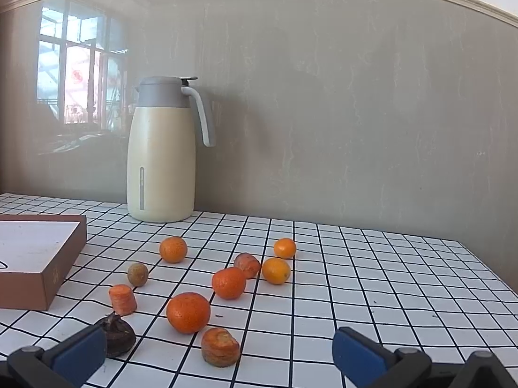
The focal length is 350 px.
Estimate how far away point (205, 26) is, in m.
0.635
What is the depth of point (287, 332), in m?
0.345
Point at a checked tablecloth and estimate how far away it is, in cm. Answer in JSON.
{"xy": [394, 303], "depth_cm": 40.2}
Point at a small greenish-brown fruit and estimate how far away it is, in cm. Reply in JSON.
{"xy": [138, 274], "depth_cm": 41.2}
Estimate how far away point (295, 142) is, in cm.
68.3
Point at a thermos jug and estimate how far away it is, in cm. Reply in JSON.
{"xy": [161, 153], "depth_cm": 60.6}
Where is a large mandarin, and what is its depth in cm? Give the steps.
Location: (188, 313)
Edges: (166, 313), (210, 313)
Span in pixels = 210 − 166 = 44 px
Actual span ≈ 4.3 cm
Depth = focal length × actual span ÷ span in pixels = 350 × 4.3 ÷ 44 = 34.2 cm
